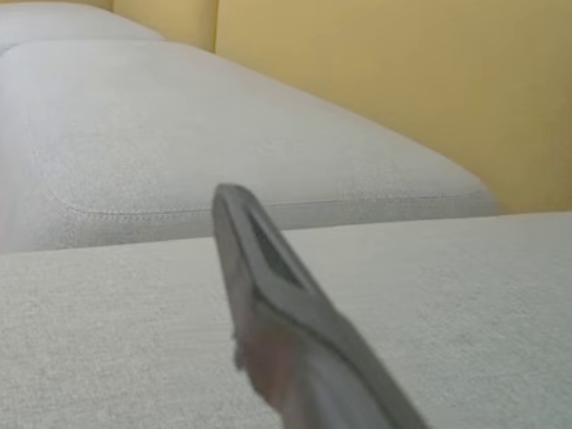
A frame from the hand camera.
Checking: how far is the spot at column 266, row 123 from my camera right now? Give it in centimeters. 88.6
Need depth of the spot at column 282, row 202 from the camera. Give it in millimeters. 718
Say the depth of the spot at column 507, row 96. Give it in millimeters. 892
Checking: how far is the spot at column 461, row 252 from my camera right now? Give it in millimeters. 542
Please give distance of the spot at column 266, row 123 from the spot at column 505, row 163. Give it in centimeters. 29.4
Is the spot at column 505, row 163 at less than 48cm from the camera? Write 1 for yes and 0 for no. 0
